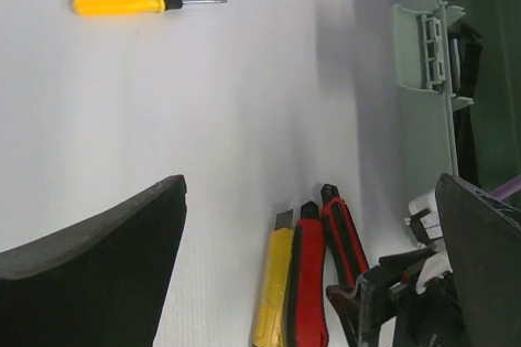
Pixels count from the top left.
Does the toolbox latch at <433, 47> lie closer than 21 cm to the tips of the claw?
nope
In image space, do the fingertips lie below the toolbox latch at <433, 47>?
yep
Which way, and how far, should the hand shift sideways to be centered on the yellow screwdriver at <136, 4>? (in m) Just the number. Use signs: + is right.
-0.173
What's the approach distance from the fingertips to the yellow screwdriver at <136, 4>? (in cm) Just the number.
28.4
